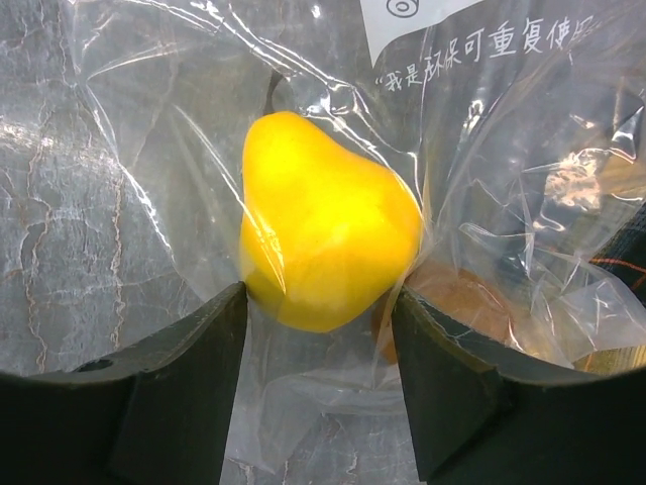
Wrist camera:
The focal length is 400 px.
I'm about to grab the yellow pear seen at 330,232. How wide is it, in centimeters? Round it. Roughly 6 centimeters.
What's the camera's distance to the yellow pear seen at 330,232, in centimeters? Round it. Estimated at 13 centimeters.
